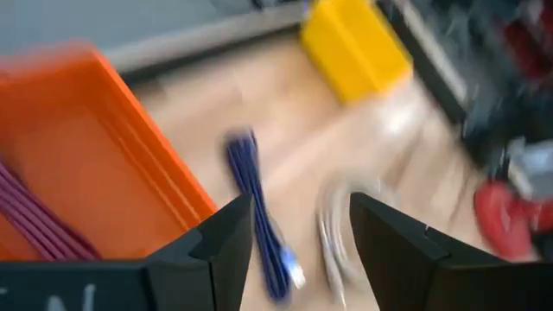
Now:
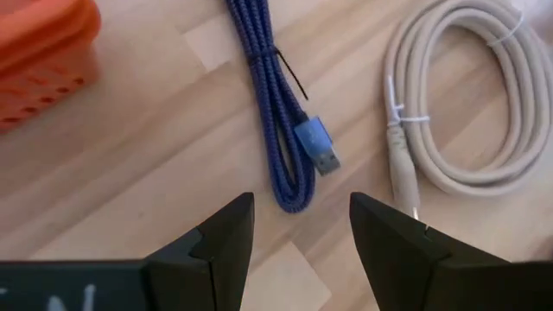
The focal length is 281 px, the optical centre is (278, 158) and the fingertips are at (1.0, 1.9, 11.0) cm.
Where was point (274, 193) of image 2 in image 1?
[267, 294]
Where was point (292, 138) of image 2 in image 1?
[275, 255]
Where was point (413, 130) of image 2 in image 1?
[336, 250]
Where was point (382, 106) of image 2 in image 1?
[319, 241]
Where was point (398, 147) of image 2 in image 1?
[330, 262]
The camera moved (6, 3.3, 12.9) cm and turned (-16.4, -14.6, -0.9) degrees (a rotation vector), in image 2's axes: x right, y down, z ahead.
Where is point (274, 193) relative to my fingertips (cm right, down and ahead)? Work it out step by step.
Same point in image 1: (267, 294)
Lens distortion: small
Corrected for the turn = (267, 294) rotated by (16.4, 14.6, 0.9) degrees = (336, 206)
Parallax in x = 336 - 274 = 62 px
Pixels from centre = 336 - 278 = 58 px
Depth = (focal length × move right - pixels from centre × move ahead) / parallax = (281 × 6 - 58 × 12.9) / 62 = (1686 - 748.2) / 62 = 937.8 / 62 = 15.1 cm
Right of the camera = (x - centre x) × depth / focal length = (274 - 278) × 15.1 / 281 = -0.2 cm
Down from the camera = (y - centre y) × depth / focal length = (193 - 158) × 15.1 / 281 = 1.9 cm
Offset = (right, down, depth) - fingertips = (-0.2, 1.9, 15.1) - (1.0, 1.9, 11.0) = (-1.2, 0.0, 4.1) cm
Would closing now pinch that exact spot? no
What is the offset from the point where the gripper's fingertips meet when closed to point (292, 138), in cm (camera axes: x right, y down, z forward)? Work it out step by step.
Same point in image 1: (275, 255)
Lens distortion: small
Corrected for the turn = (275, 255) rotated by (16.4, 14.6, 0.9) degrees = (346, 173)
Parallax in x = 346 - 292 = 54 px
Pixels from centre = 346 - 278 = 68 px
Depth = (focal length × move right - pixels from centre × move ahead) / parallax = (281 × 6 - 68 × 12.9) / 54 = (1686 - 877.2) / 54 = 808.8 / 54 = 15.0 cm
Right of the camera = (x - centre x) × depth / focal length = (292 - 278) × 15.0 / 281 = 0.7 cm
Down from the camera = (y - centre y) × depth / focal length = (138 - 158) × 15.0 / 281 = -1.1 cm
Offset = (right, down, depth) - fingertips = (0.7, -1.1, 15.0) - (1.0, 1.9, 11.0) = (-0.3, -3.0, 4.0) cm
Would closing now pinch that exact spot? no
